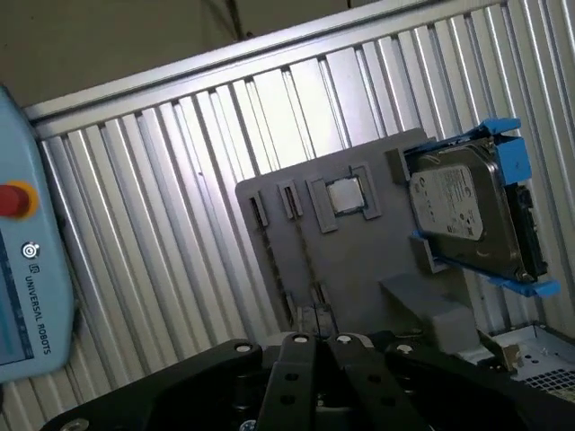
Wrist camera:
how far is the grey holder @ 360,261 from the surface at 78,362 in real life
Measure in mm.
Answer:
About 326 millimetres
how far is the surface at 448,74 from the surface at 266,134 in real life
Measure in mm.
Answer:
About 201 millimetres
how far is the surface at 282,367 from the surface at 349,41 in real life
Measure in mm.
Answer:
About 355 millimetres
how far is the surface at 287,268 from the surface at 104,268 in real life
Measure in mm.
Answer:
About 194 millimetres
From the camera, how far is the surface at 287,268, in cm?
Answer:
About 37.2 centimetres
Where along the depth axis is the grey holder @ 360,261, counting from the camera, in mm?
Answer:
About 374 millimetres
